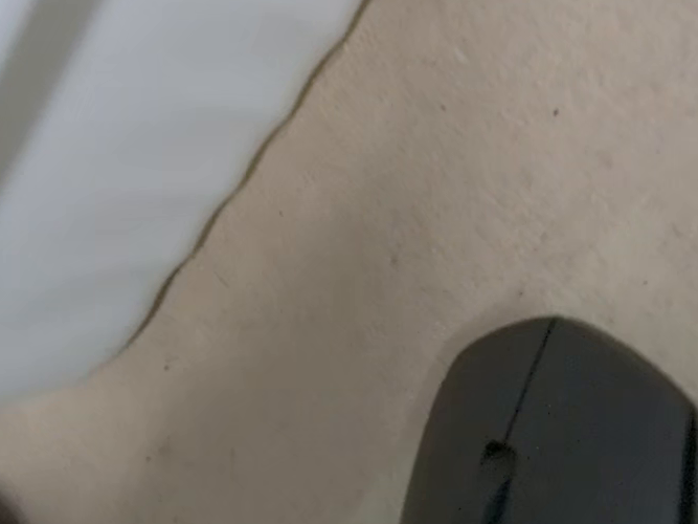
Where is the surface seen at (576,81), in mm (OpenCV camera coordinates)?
(33, -24, 99)

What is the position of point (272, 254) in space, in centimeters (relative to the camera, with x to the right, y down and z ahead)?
(-1.2, 0.0, 12.6)

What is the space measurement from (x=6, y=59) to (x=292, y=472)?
0.244 ft

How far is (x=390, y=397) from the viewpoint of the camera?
4.53 inches

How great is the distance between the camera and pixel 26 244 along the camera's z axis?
0.100 metres

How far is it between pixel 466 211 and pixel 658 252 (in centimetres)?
3.0

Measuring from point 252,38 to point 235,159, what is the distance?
0.075 feet

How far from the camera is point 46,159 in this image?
9.1 centimetres

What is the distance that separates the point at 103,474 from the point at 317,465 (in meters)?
0.051

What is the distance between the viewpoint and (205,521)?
0.448 feet

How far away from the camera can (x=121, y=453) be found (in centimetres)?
14.7

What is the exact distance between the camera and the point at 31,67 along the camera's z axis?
80 millimetres

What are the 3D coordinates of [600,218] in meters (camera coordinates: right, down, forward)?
(0.036, -0.006, 0.097)

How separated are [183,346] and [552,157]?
0.075 m

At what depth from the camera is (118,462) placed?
5.82 inches

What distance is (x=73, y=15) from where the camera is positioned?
8.0cm

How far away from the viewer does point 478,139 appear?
10.7cm
